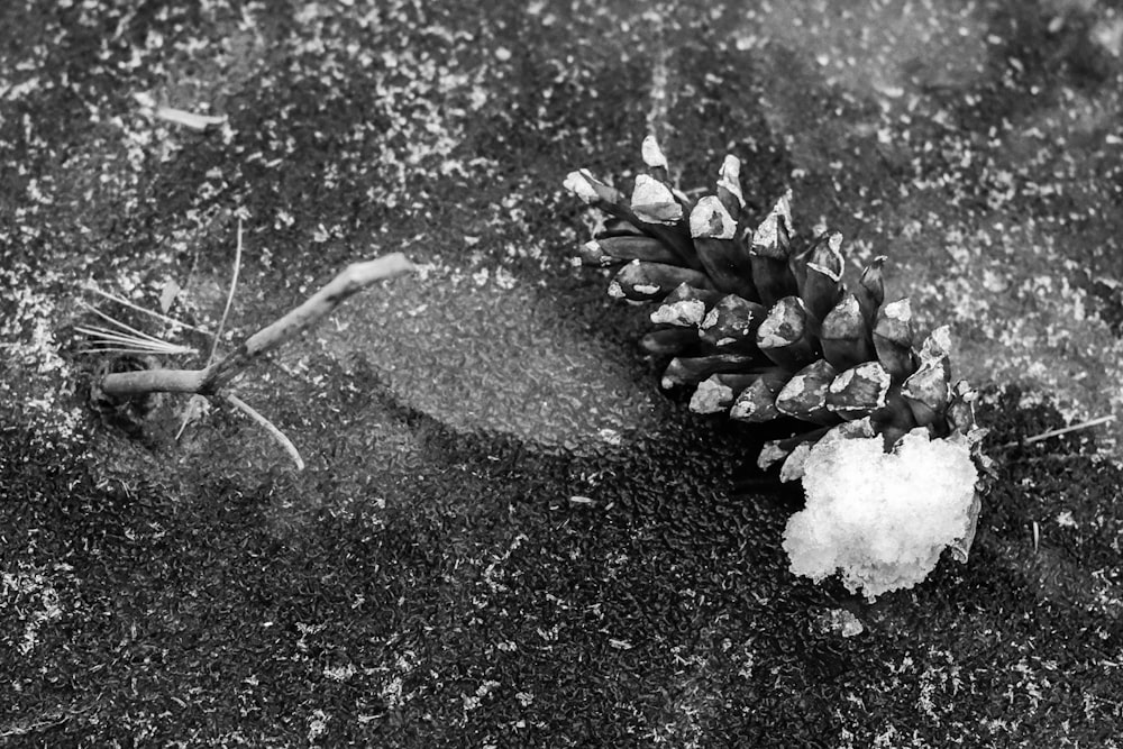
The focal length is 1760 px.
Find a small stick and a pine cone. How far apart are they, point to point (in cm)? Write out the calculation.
Small stick: pixel (258, 338), depth: about 31.8 cm
Pine cone: pixel (774, 321), depth: about 34.3 cm
Difference across the image: about 9.6 cm
Depth difference = 34.3 - 31.8 = 2.5 cm
Straight-line distance = sqrt(difference across the image^2 + depth difference^2) = sqrt(9.6^2 + 2.5^2) = 9.9 cm
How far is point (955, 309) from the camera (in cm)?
38.3
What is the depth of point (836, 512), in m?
0.343
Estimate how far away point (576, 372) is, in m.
0.369
